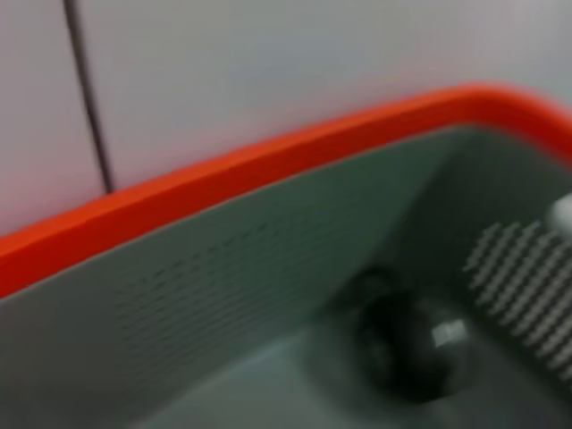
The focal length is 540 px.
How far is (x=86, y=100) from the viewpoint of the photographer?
20.2 centimetres

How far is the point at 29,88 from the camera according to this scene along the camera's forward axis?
7.31 inches

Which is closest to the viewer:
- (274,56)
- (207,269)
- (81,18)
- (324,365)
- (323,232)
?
(81,18)

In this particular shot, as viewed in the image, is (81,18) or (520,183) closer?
(81,18)

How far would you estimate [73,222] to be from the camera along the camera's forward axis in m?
0.217

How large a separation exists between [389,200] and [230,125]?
14.1 centimetres

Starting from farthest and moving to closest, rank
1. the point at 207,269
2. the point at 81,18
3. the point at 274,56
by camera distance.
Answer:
the point at 207,269 > the point at 274,56 > the point at 81,18

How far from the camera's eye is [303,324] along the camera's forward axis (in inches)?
16.28

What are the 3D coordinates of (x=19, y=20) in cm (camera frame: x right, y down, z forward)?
(-8.0, -6.1, 16.9)

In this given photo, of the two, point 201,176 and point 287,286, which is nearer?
point 201,176

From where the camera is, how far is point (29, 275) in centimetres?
21.7

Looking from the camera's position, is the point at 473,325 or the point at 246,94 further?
the point at 473,325

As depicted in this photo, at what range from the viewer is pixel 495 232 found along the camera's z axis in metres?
0.360

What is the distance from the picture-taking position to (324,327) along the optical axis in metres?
0.414

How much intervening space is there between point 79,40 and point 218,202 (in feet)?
0.314

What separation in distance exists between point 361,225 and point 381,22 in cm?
13.5

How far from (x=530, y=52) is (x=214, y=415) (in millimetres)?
315

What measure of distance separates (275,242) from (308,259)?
44 mm

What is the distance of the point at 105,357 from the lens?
28.7cm

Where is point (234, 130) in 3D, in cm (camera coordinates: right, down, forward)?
(-2.1, -4.1, 25.1)

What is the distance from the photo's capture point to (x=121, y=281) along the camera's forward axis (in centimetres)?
25.2

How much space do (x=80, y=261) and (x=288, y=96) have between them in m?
0.118

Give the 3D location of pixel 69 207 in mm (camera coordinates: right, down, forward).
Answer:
(-88, -4, 229)
